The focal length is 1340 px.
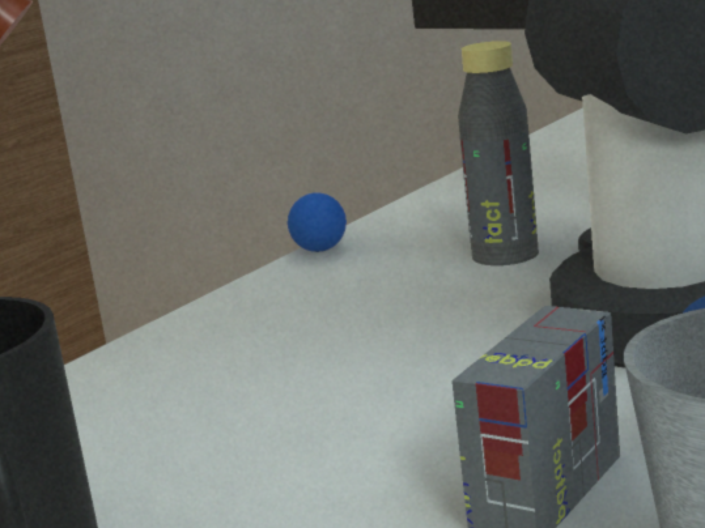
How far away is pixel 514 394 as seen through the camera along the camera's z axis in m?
0.496

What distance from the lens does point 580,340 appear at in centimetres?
53.2

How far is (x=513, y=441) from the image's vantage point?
1.651ft

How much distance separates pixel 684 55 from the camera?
61.3 centimetres

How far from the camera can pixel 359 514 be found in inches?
21.93

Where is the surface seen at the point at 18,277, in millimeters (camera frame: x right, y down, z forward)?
(-609, 25, 2435)

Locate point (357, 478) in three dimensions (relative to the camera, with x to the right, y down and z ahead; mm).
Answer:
(2, 94, 587)

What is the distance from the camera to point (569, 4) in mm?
643

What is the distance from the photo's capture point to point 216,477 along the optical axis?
605mm

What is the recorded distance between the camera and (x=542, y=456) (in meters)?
0.510

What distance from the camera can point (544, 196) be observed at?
3.163ft
